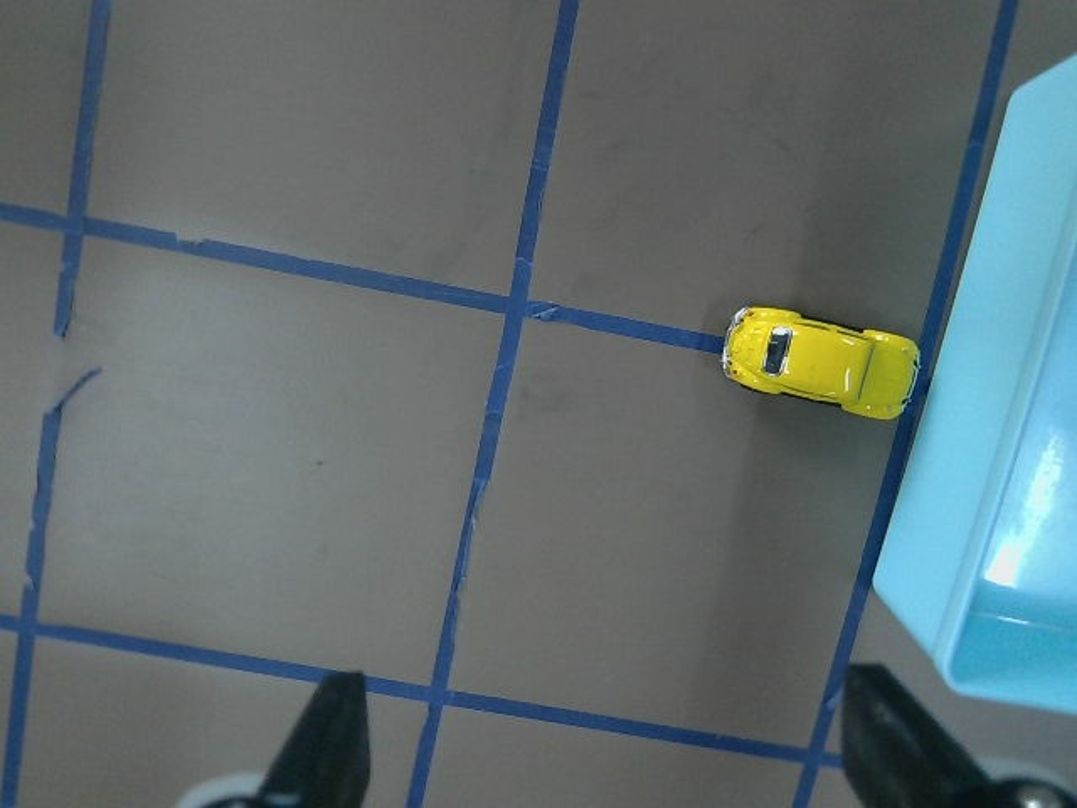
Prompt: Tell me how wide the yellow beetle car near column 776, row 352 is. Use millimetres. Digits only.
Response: 40

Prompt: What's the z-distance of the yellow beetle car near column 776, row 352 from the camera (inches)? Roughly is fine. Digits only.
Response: 17

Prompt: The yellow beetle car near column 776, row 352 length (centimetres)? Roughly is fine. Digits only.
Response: 11

